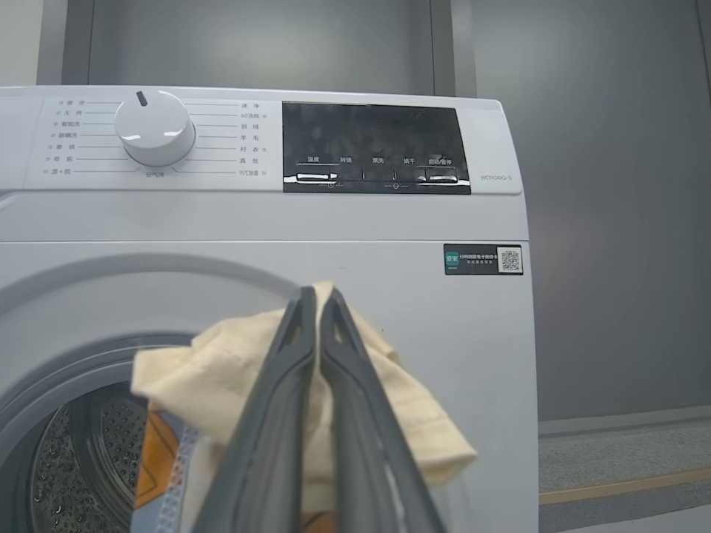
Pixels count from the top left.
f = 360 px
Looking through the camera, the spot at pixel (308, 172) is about 278 millimeters away.
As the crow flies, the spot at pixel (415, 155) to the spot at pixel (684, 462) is 1485 millimeters.
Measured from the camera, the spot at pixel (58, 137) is 247 millimeters away.
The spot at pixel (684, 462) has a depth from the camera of 1162 millimeters.
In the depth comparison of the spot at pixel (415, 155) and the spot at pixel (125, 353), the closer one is the spot at pixel (125, 353).
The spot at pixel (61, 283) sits 245 millimeters from the camera.
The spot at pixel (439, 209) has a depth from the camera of 294 millimeters.
